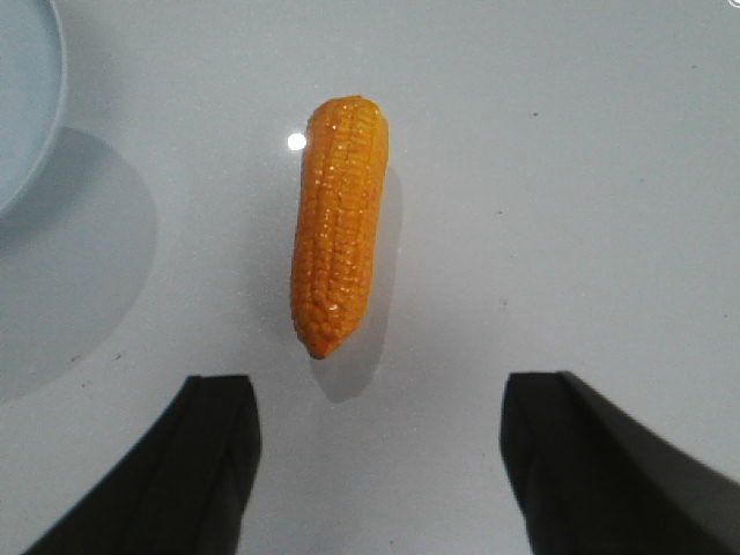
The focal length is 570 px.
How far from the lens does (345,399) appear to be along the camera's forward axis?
28.1 cm

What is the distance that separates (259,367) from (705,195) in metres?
0.254

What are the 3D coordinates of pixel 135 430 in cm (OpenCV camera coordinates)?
(-11.3, 8.1, 28.1)

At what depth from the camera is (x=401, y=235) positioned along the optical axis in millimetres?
310

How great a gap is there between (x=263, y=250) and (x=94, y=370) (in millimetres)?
104

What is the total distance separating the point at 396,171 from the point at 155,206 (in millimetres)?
137

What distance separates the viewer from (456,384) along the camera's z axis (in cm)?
28.2

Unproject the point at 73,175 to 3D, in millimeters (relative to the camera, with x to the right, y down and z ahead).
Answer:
(-168, -51, 330)

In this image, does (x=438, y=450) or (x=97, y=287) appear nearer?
(x=438, y=450)

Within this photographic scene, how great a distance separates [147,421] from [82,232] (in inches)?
4.43

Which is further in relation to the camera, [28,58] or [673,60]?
[673,60]

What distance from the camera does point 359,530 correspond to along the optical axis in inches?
10.29

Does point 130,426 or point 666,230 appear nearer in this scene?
point 130,426

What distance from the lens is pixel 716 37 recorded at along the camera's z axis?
0.345 m

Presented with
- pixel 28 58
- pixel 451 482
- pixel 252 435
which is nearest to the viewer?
pixel 252 435

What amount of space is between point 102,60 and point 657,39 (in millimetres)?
340

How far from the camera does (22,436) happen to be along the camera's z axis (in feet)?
0.926

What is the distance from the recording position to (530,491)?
0.095 m

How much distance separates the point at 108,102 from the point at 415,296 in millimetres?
220

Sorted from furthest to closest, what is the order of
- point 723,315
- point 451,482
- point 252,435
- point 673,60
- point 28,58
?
1. point 673,60
2. point 28,58
3. point 723,315
4. point 451,482
5. point 252,435

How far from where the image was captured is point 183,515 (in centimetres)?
7.5

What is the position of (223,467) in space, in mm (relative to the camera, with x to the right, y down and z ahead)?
(-22, 31, 87)

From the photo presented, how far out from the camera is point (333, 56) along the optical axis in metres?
0.352
